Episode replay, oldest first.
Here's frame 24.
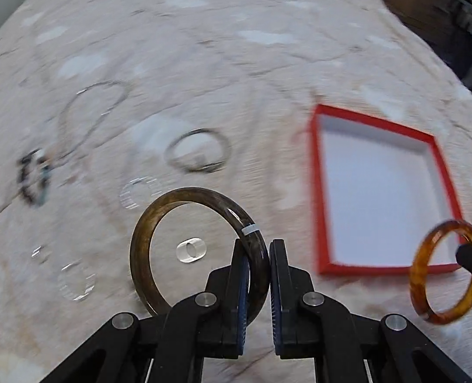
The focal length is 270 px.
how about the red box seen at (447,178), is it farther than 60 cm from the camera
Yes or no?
no
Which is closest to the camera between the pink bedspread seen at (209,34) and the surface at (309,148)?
the surface at (309,148)
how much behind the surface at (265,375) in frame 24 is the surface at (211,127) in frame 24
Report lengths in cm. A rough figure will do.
13 cm
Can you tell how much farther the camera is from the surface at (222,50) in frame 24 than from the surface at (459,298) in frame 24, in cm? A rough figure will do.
21 cm
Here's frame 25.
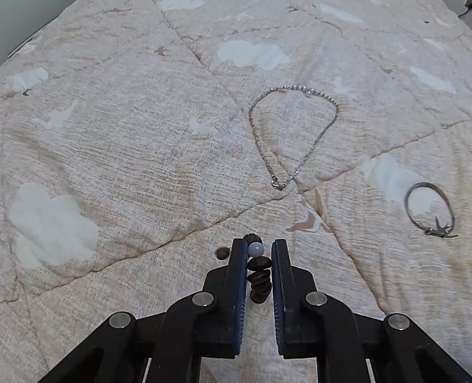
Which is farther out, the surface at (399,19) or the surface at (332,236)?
the surface at (399,19)
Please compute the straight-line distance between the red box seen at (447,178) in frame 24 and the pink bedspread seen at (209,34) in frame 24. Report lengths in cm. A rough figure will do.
49 cm
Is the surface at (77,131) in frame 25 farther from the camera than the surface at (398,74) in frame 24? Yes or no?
no
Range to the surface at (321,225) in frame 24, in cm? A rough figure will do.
24 cm
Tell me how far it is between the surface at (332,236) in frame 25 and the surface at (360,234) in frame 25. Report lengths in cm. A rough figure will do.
3 cm
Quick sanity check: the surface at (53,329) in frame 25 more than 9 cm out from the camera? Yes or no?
yes
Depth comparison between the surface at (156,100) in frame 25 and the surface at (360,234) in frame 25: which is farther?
the surface at (156,100) in frame 25
